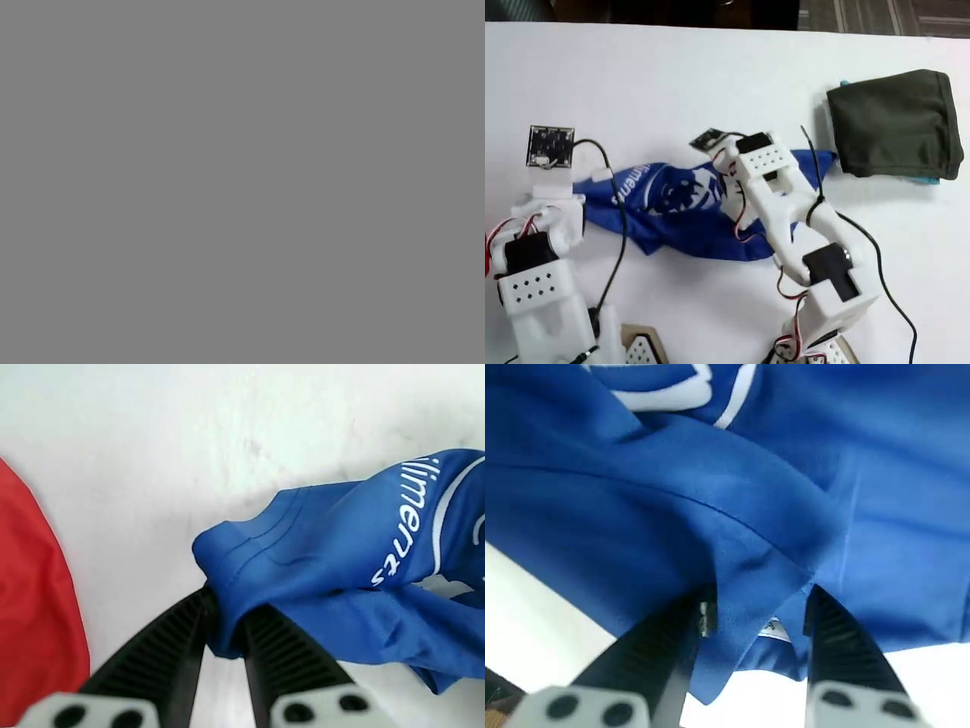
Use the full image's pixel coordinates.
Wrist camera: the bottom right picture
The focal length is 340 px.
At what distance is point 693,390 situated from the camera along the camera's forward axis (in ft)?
0.362

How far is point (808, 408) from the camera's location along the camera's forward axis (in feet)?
0.355

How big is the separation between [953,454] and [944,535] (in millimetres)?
35

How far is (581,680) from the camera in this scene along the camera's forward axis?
0.082m

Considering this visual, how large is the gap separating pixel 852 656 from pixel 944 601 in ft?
0.259

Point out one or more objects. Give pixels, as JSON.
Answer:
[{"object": "blue shirt", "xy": [636, 515]}]

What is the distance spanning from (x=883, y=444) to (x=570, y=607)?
0.521ft

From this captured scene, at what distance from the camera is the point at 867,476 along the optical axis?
121 mm

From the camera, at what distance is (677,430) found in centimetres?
11.5

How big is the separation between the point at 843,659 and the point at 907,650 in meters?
0.081

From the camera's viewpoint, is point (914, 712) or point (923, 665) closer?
point (914, 712)

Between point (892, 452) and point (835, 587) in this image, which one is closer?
point (892, 452)

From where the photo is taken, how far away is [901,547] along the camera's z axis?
13.6 cm

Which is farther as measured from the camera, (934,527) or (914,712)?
(934,527)

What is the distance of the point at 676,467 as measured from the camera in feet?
0.386

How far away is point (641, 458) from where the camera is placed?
11.8 centimetres

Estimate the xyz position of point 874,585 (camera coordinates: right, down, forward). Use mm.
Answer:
(57, 16, 142)

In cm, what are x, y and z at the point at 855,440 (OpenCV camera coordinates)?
(4.0, -3.5, 11.3)
